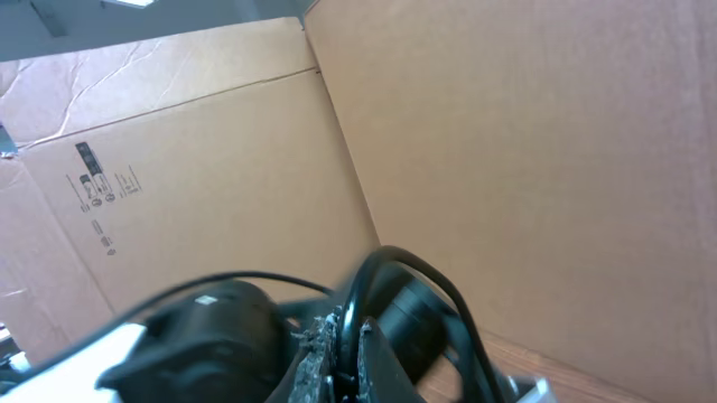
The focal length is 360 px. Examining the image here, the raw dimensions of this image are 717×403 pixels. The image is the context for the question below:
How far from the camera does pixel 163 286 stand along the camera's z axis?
0.79m

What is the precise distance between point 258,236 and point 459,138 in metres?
0.54

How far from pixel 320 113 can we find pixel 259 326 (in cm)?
81.3

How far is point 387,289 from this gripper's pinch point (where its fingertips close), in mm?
90

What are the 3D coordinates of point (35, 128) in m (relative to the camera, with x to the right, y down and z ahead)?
(-0.598, -0.134, 0.671)

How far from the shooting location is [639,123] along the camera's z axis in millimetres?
386

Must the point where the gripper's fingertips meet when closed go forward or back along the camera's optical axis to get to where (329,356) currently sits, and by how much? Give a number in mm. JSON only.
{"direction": "back", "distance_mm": 24}

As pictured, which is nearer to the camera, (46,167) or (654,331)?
(654,331)

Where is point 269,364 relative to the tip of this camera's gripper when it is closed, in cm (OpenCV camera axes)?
(-4.1, 4.3, 7.7)

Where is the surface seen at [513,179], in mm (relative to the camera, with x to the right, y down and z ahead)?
(238, -30, 547)

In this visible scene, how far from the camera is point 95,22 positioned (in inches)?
73.84

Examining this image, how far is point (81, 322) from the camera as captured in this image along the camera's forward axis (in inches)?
28.29

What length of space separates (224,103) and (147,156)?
8.00 inches

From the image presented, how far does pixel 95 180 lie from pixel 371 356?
83.6 cm

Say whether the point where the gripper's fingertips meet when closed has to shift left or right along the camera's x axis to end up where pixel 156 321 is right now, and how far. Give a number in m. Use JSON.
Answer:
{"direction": "left", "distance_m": 0.108}

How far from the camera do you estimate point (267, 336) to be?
188 millimetres

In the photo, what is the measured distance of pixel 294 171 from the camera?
92.4 cm

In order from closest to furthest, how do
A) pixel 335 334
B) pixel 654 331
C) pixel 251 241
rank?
pixel 335 334, pixel 654 331, pixel 251 241

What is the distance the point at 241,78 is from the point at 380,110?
1.154 feet

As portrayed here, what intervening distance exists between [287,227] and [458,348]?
770 mm

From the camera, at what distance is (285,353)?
19.7 cm

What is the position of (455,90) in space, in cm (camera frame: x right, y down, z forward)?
(15.5, -17.1, 56.5)

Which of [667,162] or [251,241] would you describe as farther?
[251,241]

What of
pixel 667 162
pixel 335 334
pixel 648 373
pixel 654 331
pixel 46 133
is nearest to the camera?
pixel 335 334

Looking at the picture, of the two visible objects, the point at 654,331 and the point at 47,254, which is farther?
the point at 47,254

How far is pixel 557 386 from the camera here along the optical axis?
1.922 feet

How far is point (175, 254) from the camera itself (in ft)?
2.62
